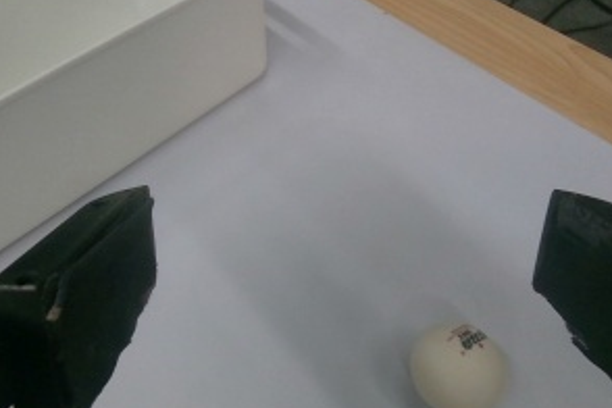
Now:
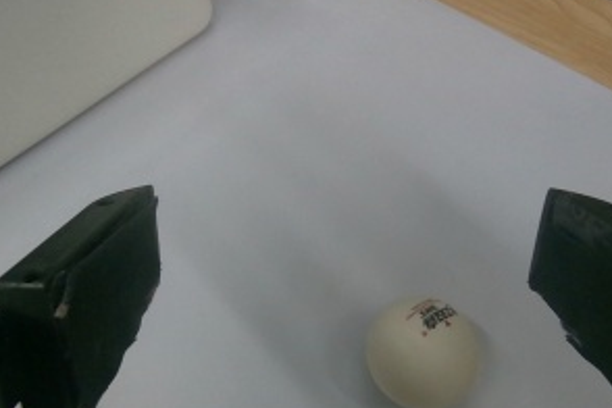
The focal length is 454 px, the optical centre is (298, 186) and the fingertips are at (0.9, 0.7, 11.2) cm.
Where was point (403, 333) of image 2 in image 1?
[445, 353]
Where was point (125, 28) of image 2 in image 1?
[197, 79]
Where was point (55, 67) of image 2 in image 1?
[135, 114]
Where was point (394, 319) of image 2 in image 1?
[436, 340]
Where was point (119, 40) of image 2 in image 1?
[190, 90]
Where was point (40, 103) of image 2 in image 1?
[118, 143]
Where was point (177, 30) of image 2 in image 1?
[238, 78]
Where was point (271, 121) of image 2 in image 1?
[315, 162]
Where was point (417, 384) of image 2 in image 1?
[456, 394]
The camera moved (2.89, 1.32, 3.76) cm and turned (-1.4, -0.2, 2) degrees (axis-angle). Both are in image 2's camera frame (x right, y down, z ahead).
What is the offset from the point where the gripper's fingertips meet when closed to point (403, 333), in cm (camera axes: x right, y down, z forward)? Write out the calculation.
Match in image 1: (445, 353)
Lens distortion: small
Without the rotation = (445, 353) rotated by (1.4, 0.2, -2) degrees = (451, 336)
Disparity in x = 451 - 403 = 48 px
Pixels from centre = 451 - 298 = 153 px
Depth = (focal length * move right - pixels from centre * move ahead) / disparity = (454 * 2.89 - 153 * 3.76) / 48 = (1312.06 - 575.28) / 48 = 736.78 / 48 = 15.3 cm
Right of the camera = (x - centre x) * depth / focal length = (403 - 298) * 15.3 / 454 = 3.5 cm
Down from the camera = (y - centre y) * depth / focal length = (333 - 186) * 15.3 / 454 = 5.0 cm
From the fingertips = (right, down, depth) - fingertips = (3.5, 5.0, 15.3) - (0.9, 0.7, 11.2) = (2.6, 4.3, 4.1) cm
Would the fingertips close on that exact spot? no
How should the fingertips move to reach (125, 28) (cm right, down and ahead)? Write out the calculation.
Match in image 1: (197, 79)
Lens distortion: small
Without the rotation = (197, 79) rotated by (1.4, 0.2, -2) degrees = (194, 71)
Disparity in x = 194 - 125 = 69 px
Pixels from centre = 194 - 298 = -104 px
Depth = (focal length * move right - pixels from centre * move ahead) / disparity = (454 * 2.89 - (-104) * 3.76) / 69 = (1312.06 - (-391.04)) / 69 = 1703.1 / 69 = 24.7 cm
Right of the camera = (x - centre x) * depth / focal length = (125 - 298) * 24.7 / 454 = -9.4 cm
Down from the camera = (y - centre y) * depth / focal length = (28 - 186) * 24.7 / 454 = -8.6 cm
From the fingertips = (right, down, depth) - fingertips = (-9.4, -8.6, 24.7) - (0.9, 0.7, 11.2) = (-10.3, -9.3, 13.5) cm
Would the fingertips close on that exact spot? no
